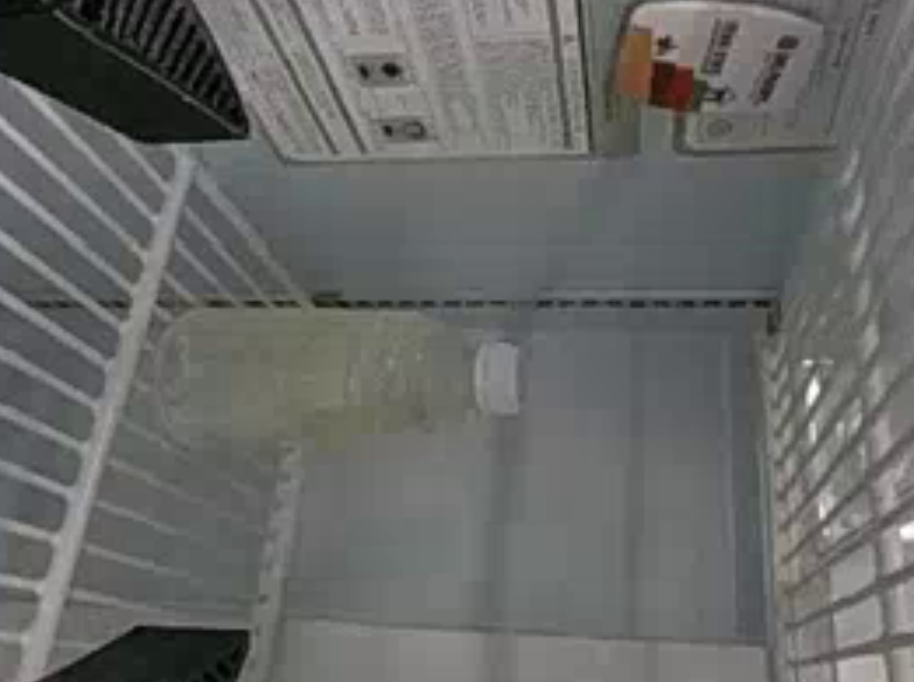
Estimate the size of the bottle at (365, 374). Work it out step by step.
Real size ≈ 15.3 cm
Endpoints: (159, 381), (516, 369)
Size in the image = √((516 − 159)² + (381 − 369)²) = 357 px
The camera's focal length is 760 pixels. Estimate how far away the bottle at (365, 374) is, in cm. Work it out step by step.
Distance from the camera = focal length × real size / size in the image = 760 × 15.3 / 357 = 32.6 cm
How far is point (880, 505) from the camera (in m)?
0.24
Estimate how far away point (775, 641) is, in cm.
38.4
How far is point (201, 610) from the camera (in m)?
0.37
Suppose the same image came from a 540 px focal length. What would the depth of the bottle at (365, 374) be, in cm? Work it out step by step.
Distance from the camera = focal length × real size / size in the image = 540 × 15.3 / 357 = 23.1 cm
